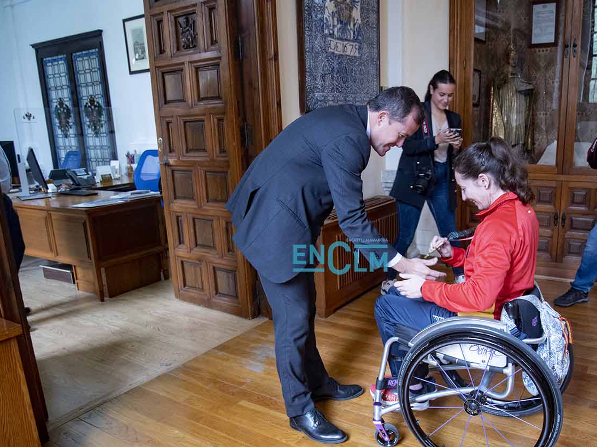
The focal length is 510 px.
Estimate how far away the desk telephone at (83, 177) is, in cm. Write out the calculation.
Opposite edges: (67, 176), (94, 177)
Real span parallel to the image plane ≈ 25.5 cm
Span in pixels = √((94 - 67)² + (177 - 176)²) = 27 px
Distance from the camera = focal length × real span / span in pixels = 510 × 25.5 / 27 = 481.7 cm
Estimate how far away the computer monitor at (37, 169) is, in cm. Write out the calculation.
Opposite edges: (28, 147), (46, 191)
Real span parallel to the image plane ≈ 41.7 cm
Span in pixels = √((46 - 28)² + (191 - 147)²) = 48 px
Distance from the camera = focal length × real span / span in pixels = 510 × 41.7 / 48 = 443.1 cm
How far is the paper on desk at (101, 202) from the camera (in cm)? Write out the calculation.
Opposite edges: (73, 207), (123, 198)
Real span parallel to the image plane ≈ 36.4 cm
Span in pixels = √((123 - 73)² + (207 - 198)²) = 51 px
Distance from the camera = focal length × real span / span in pixels = 510 × 36.4 / 51 = 364.0 cm
